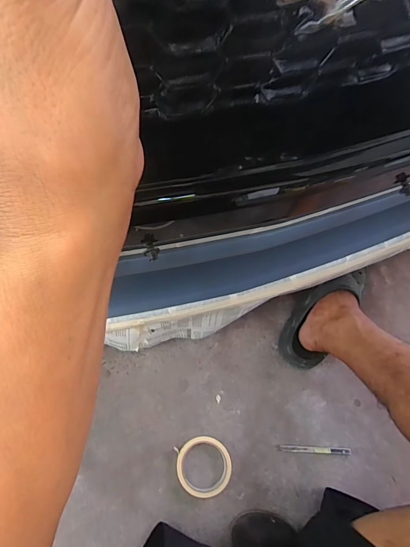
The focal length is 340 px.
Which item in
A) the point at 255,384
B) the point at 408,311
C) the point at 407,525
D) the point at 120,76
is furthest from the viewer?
the point at 408,311

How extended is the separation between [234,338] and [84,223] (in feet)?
2.016

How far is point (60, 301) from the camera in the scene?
11.3 centimetres

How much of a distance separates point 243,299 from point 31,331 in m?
0.414

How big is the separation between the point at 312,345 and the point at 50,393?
57.8cm

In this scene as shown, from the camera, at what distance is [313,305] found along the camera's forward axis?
0.653m

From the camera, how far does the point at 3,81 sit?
7.7 centimetres

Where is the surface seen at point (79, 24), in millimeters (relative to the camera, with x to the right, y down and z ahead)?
(-28, -55, 77)

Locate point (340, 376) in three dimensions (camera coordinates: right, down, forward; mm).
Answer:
(272, 210, 683)

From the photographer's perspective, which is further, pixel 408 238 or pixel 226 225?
pixel 226 225

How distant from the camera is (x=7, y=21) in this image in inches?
2.81

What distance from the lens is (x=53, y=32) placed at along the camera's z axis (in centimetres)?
7.5

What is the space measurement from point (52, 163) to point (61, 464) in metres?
0.141

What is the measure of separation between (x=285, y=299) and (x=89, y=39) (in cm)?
69.8

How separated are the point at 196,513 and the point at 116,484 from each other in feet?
0.490

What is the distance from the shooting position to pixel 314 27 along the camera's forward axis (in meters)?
0.205

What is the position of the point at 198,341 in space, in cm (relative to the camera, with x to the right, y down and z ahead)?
(-1.4, 14.1, 67.6)

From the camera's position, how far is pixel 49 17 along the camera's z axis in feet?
0.242

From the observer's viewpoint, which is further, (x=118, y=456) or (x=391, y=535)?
(x=118, y=456)

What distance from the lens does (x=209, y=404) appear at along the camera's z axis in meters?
0.633

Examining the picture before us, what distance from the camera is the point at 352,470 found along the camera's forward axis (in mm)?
612

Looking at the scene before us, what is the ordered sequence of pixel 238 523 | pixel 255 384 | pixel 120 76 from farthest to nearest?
pixel 255 384 > pixel 238 523 > pixel 120 76

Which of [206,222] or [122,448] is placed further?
[206,222]
